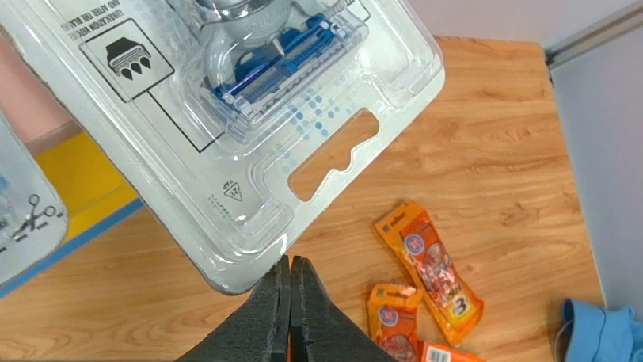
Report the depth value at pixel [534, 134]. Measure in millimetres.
822 mm
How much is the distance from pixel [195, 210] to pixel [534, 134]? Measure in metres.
0.797 m
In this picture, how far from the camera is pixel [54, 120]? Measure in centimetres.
10.6 cm
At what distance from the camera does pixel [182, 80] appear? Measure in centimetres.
11.8 cm
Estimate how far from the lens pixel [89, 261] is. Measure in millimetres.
471 mm
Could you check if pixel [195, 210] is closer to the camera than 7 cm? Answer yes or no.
no
